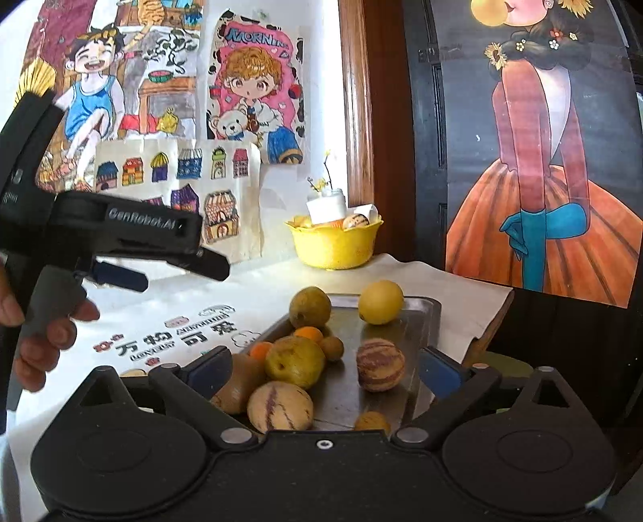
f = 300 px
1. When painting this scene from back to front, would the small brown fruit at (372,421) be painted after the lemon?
Yes
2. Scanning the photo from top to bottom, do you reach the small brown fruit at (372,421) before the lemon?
No
